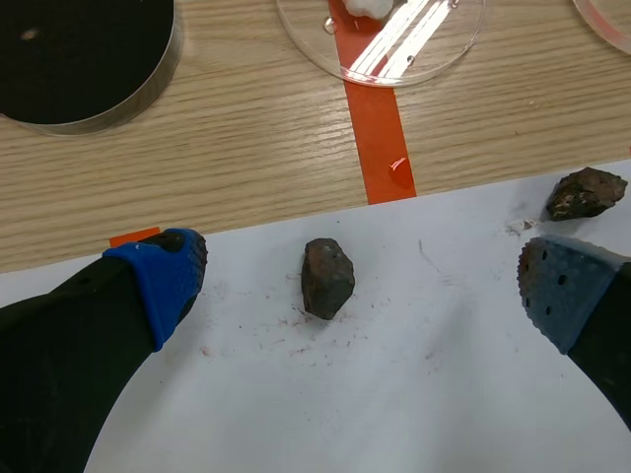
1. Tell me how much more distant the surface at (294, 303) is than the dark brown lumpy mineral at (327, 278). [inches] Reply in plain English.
I'd say 0.8 inches.
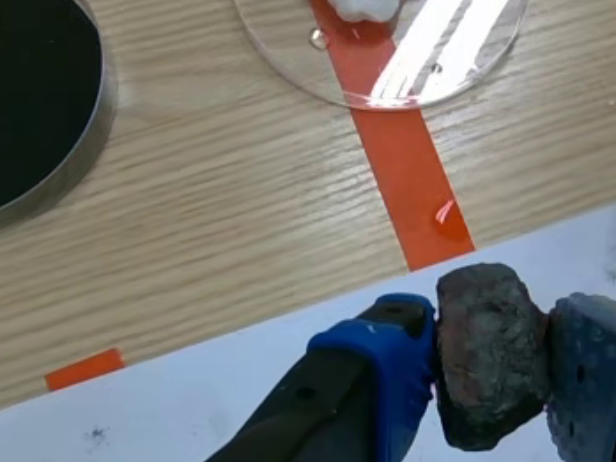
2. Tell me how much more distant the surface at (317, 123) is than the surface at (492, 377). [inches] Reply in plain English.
I'd say 3.1 inches.
